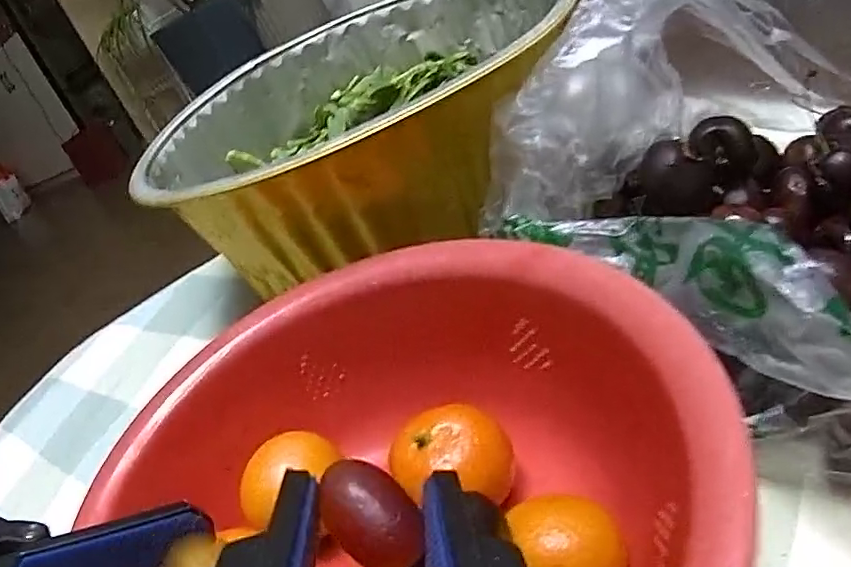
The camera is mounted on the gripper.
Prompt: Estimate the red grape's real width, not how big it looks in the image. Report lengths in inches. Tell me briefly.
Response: The red grape is roughly 0.7 in across.

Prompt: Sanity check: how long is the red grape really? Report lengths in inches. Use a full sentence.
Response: The real-world length of the red grape comes to approximately 1.0 in.

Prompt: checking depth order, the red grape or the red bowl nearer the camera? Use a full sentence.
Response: Measured from the camera, the closer of the red grape and the red bowl is the red grape.

